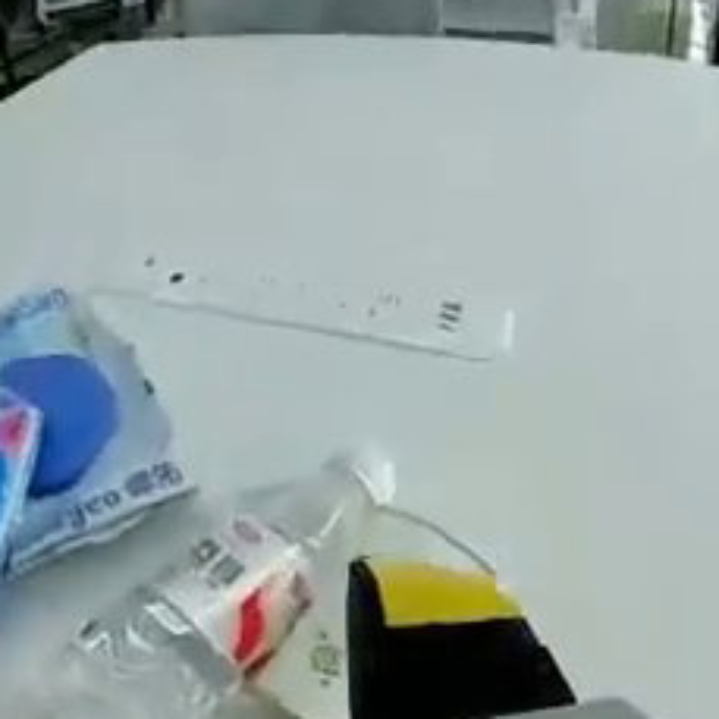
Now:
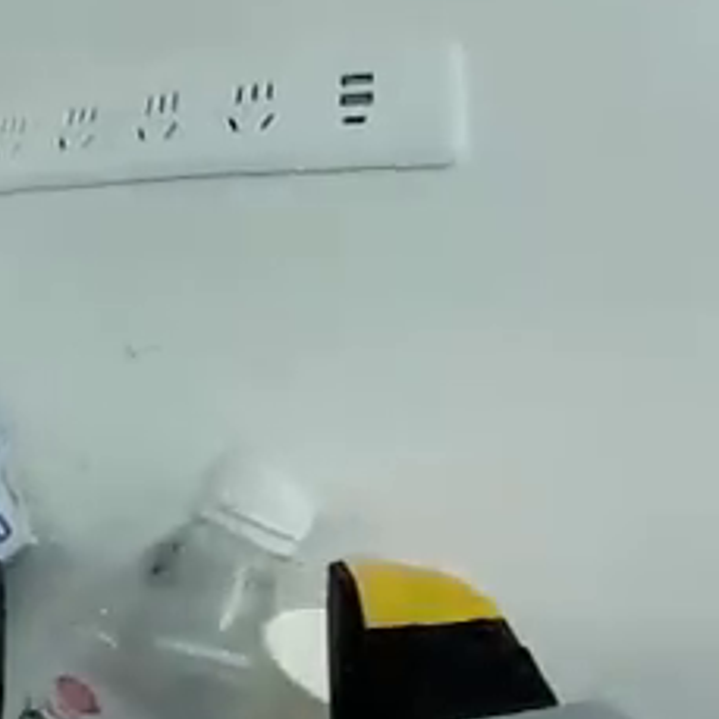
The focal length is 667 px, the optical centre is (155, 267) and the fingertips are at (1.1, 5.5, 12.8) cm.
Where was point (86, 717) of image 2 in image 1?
[249, 545]
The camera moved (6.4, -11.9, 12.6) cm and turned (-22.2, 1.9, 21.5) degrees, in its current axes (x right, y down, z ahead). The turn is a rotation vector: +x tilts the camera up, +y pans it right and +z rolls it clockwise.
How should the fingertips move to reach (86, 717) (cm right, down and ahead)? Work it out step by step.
Match in image 1: (249, 545)
Lens distortion: too large to triangulate
Depth ~ 13.6 cm
Right of the camera ~ -1.7 cm
Down from the camera ~ 11.1 cm
Offset = (right, down, depth) - fingertips = (-1.7, 11.1, 13.6) - (1.1, 5.5, 12.8) = (-2.8, 5.6, 0.8) cm
Between the fingers? no
